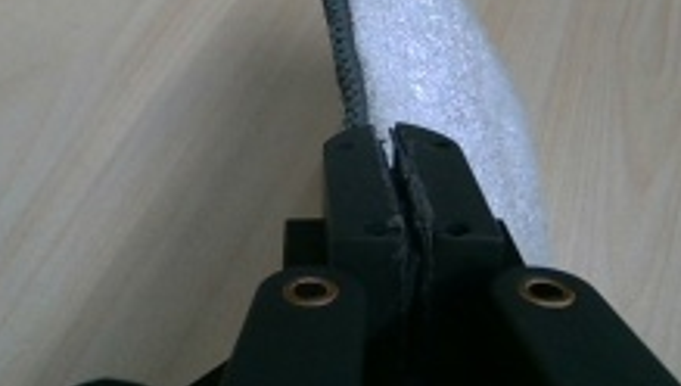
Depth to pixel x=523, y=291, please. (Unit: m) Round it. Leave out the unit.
0.07
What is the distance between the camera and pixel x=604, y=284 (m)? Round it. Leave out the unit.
0.19
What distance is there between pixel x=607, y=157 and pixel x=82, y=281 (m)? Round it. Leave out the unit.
0.16
